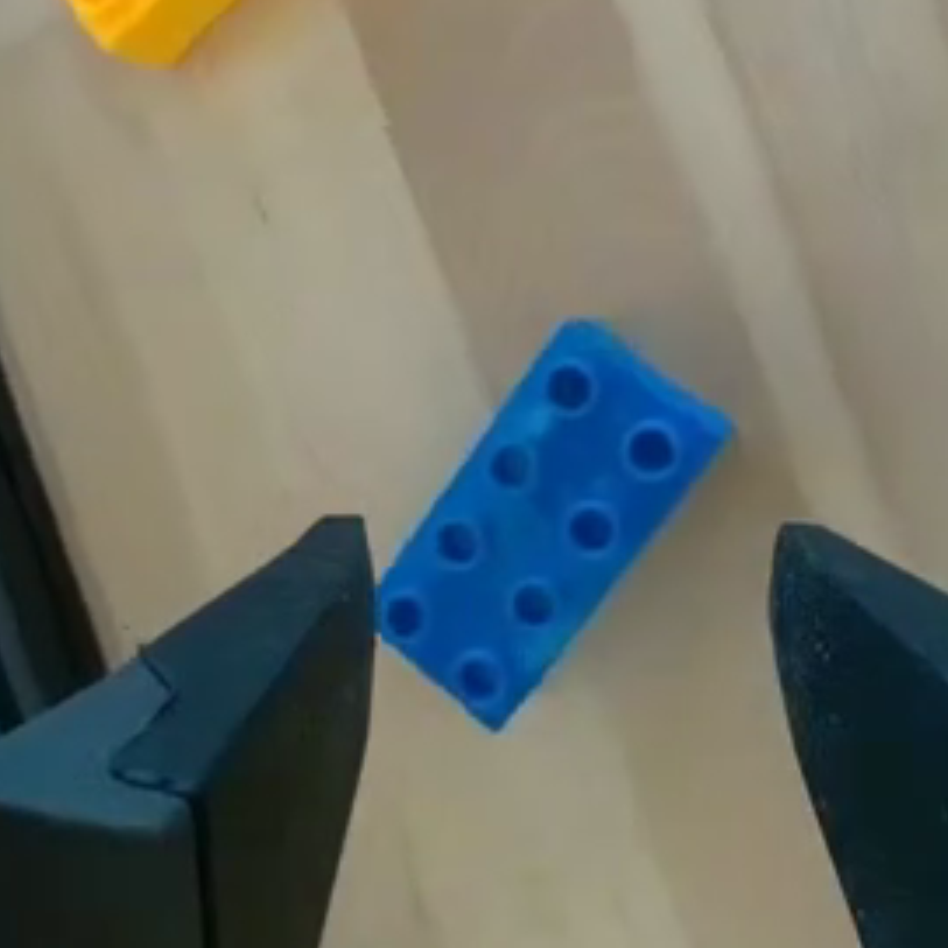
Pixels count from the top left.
In reality, the blue block near <554, 522> is 3.1cm wide.
Measured end to end, the blue block near <554, 522> is approximately 6.4cm.
The estimated depth of the blue block near <554, 522> from the camera is 18.5cm.
